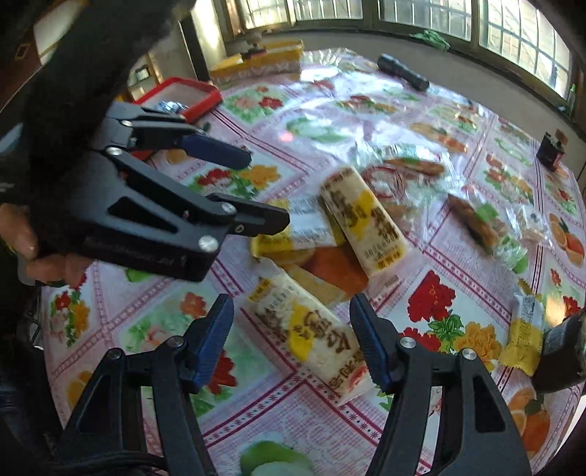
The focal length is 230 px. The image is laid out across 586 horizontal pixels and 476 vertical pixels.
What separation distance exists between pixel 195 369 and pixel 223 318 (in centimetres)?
3.5

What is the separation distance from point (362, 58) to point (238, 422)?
0.715 metres

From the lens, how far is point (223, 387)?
0.371 ft

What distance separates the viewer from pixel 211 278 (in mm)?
159

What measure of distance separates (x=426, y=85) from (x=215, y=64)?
71.88 inches

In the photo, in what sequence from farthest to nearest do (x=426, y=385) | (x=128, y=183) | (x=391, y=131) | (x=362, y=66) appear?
(x=362, y=66), (x=391, y=131), (x=128, y=183), (x=426, y=385)

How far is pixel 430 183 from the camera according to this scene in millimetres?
183

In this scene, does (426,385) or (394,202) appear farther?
(394,202)

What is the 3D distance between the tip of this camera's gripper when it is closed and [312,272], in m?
0.031

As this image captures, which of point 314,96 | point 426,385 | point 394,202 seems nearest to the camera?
point 426,385

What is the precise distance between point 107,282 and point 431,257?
11.50 inches

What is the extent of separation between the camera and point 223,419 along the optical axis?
0.329 feet

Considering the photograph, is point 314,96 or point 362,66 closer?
point 314,96

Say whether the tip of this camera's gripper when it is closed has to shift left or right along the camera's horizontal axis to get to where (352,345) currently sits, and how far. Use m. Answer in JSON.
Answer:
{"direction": "right", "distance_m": 0.031}

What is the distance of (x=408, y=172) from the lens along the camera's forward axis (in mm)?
165

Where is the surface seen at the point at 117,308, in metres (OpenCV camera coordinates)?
(-0.154, 0.060, 0.151)

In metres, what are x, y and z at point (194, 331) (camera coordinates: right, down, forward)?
(-0.039, 0.037, 0.081)

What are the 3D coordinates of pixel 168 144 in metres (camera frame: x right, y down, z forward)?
(-0.083, -0.066, 0.127)

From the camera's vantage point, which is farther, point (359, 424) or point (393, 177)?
point (393, 177)

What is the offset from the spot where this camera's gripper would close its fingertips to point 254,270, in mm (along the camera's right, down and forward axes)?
(-27, -16, 30)

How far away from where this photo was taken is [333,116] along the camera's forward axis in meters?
0.275

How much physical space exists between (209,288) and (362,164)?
0.584 ft

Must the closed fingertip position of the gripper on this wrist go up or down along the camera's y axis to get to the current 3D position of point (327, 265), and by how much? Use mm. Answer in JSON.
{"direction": "up", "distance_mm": 20}

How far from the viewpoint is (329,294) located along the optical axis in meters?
0.142

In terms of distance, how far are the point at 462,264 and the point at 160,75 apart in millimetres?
2412

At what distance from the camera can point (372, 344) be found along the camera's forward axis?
8.0cm

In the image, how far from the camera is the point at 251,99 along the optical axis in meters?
0.303
